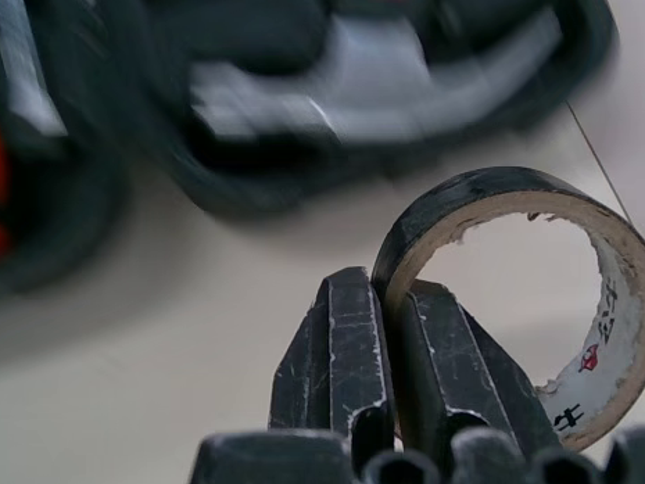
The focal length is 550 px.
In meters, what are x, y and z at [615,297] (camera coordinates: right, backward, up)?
(0.057, -0.102, -0.011)

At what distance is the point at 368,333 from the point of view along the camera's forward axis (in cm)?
7.4

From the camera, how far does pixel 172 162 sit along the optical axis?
5.95 inches

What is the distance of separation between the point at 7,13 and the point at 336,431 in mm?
176

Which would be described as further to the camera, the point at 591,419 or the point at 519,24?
the point at 519,24

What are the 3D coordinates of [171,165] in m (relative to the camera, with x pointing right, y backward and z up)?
(-0.041, -0.151, 0.021)

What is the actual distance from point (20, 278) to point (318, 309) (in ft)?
0.327

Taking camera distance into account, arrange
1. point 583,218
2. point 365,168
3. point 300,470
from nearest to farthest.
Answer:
point 300,470 → point 583,218 → point 365,168

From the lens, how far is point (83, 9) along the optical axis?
0.169m

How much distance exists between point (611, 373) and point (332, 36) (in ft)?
0.408

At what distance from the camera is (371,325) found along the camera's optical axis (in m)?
0.076

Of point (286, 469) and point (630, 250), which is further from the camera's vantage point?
point (630, 250)

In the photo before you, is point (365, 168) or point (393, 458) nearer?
point (393, 458)

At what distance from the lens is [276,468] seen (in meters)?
0.055

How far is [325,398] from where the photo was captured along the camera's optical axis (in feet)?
0.212

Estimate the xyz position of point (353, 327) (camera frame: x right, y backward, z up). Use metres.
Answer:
(0.004, -0.076, -0.012)

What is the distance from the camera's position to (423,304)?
0.084 metres

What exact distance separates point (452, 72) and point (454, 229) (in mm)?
100

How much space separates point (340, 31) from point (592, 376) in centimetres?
12.3

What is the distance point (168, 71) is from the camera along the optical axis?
162 mm

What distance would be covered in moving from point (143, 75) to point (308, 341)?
114 mm

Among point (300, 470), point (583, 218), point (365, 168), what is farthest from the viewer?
point (365, 168)

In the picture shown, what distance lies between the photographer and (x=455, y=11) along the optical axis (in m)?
0.176
